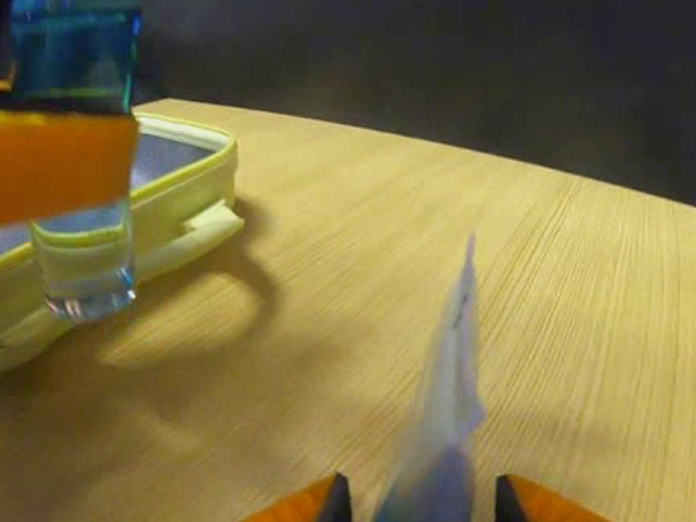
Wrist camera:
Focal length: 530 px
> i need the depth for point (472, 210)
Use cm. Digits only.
42.3
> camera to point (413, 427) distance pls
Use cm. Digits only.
21.4
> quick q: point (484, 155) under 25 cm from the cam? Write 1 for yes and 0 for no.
0
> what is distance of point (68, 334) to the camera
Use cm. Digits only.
27.7
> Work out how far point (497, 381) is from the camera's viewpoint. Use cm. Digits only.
24.4
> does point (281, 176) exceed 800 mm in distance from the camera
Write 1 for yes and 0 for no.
0
